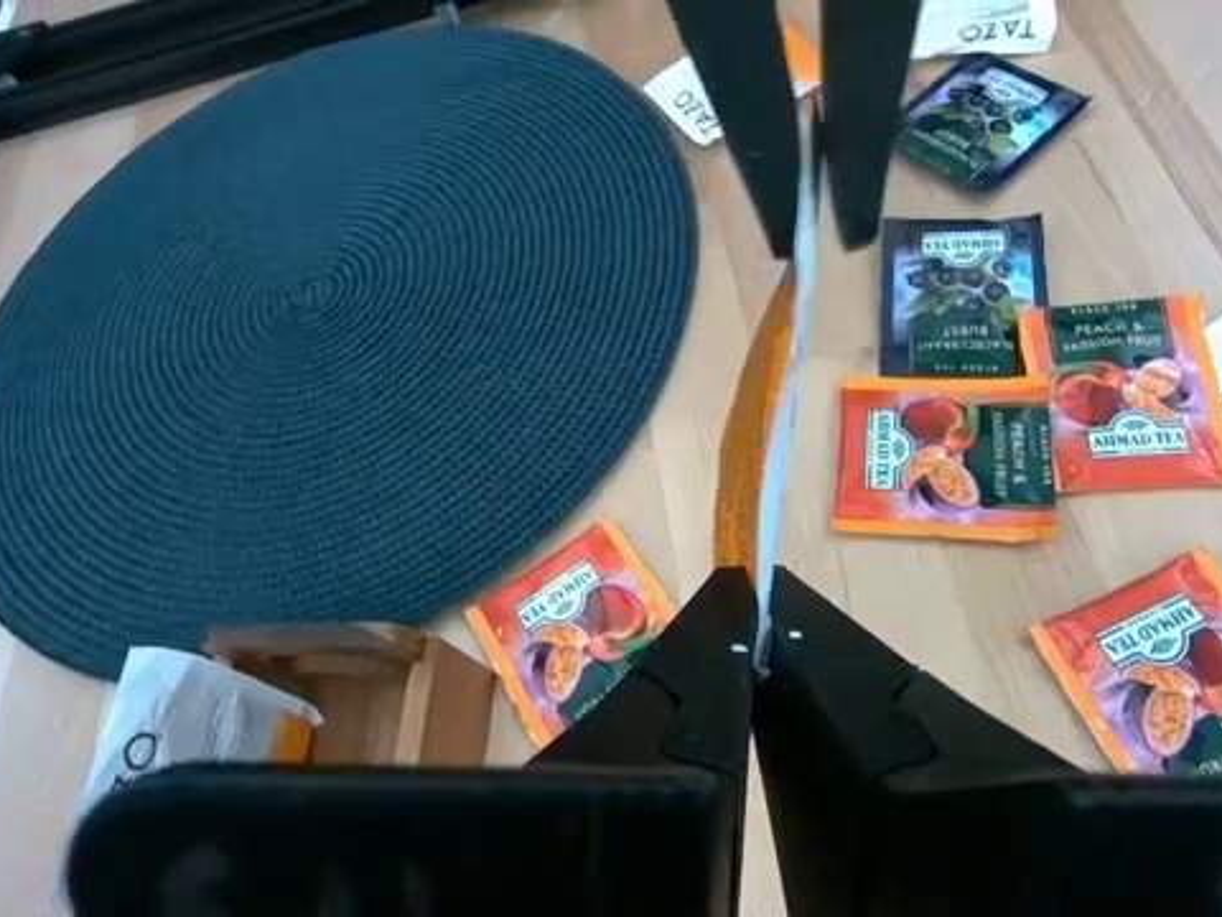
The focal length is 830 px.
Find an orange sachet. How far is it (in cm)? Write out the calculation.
Position in the image: (945, 436)
Edges: (841, 461), (1050, 461)
Apparent size = 1050 − 841 = 209 px
True size ≈ 7.3 cm
Depth = focal length × true size / apparent size = 830 × 7.3 / 209 = 29.0 cm
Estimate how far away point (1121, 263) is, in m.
0.33
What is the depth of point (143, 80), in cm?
51.4
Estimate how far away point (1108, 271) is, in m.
0.33
